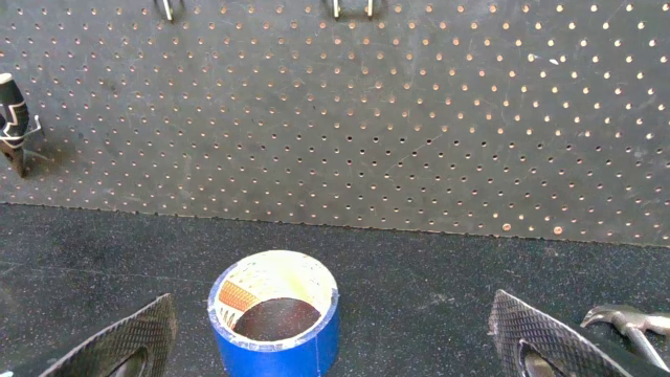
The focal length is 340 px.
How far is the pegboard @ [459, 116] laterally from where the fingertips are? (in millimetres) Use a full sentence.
Taken left-right from the claw, the pegboard @ [459, 116] is located 111 mm to the right.
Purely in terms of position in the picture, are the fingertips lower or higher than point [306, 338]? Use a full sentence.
The fingertips are higher in the picture.
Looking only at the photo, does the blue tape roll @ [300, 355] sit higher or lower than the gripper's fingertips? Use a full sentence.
The blue tape roll @ [300, 355] is lower in the photo.
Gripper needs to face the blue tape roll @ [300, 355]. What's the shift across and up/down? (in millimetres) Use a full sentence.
Aiming the tool tip at the blue tape roll @ [300, 355] without moving forward requires 22 mm to the left and 120 mm down.
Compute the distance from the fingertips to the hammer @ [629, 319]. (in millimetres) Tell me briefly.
Straight-line range from the fingertips to the hammer @ [629, 319]: 282 mm.
